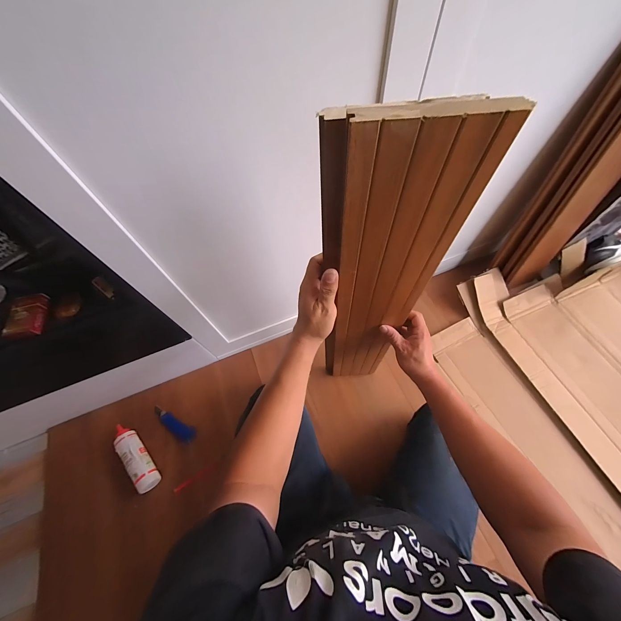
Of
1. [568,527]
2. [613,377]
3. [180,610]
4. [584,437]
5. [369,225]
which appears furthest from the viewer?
[613,377]

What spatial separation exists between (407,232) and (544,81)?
640 millimetres

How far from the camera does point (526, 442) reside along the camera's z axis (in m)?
0.764

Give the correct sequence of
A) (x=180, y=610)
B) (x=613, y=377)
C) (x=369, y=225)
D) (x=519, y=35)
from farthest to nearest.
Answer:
1. (x=613, y=377)
2. (x=519, y=35)
3. (x=369, y=225)
4. (x=180, y=610)

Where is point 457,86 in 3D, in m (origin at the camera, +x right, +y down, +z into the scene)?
(0.365, -0.554, 0.661)

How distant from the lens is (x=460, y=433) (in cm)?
44.3

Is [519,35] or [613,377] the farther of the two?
[613,377]

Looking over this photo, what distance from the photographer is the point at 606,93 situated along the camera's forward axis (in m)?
0.540

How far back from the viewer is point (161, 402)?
0.882 metres

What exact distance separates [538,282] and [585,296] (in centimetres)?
13.7

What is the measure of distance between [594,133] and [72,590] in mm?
1648

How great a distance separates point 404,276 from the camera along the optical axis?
0.371m

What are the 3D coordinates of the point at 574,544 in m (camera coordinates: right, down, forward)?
(0.316, 0.279, 0.320)

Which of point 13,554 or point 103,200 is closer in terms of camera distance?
point 103,200

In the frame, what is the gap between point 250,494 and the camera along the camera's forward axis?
0.352 m

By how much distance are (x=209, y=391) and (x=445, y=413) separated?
2.347 ft

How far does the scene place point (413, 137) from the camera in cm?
20.7

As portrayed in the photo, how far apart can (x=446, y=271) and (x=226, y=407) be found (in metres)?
0.973

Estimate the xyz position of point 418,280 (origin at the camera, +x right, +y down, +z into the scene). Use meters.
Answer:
(0.158, -0.044, 0.393)

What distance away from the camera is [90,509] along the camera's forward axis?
765 mm

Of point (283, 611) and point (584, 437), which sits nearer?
point (283, 611)

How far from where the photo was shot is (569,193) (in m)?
0.694

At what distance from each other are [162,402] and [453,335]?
100.0 cm
